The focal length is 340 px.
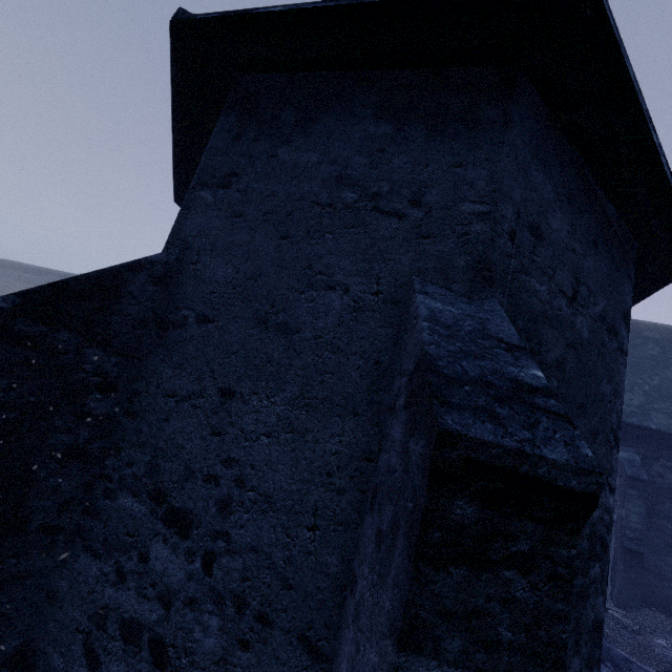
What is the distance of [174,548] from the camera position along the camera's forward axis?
8.23 ft

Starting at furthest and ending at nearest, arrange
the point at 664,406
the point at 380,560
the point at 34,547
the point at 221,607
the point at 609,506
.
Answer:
the point at 664,406 → the point at 609,506 → the point at 34,547 → the point at 221,607 → the point at 380,560

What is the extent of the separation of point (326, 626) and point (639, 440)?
17.7 metres

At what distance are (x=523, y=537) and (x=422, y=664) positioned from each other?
60 centimetres

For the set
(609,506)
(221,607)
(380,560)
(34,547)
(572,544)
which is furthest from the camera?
(609,506)

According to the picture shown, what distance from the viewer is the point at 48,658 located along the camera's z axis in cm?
250

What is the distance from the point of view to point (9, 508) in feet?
8.02

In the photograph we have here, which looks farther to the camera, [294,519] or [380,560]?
[294,519]

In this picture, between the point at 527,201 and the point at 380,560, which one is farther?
the point at 527,201

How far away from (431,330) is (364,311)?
30.7 inches

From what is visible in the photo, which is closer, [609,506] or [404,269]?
[404,269]

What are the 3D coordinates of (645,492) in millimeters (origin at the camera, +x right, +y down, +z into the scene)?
(11806, 5993, 12828)

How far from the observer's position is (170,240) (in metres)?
3.38

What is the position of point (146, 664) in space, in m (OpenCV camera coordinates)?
(-1.32, 2.28, 2.33)

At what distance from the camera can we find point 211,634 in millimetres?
2289

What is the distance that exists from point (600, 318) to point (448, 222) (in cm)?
251

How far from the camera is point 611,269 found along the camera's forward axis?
13.5ft

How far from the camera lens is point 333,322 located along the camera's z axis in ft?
8.94

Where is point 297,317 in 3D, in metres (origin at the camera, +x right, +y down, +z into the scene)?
(-0.32, -0.15, 2.81)

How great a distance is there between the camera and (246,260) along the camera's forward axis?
3098 mm

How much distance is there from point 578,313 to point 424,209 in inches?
82.9

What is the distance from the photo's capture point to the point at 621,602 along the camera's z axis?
12008 mm

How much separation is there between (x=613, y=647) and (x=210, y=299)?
41.2 feet
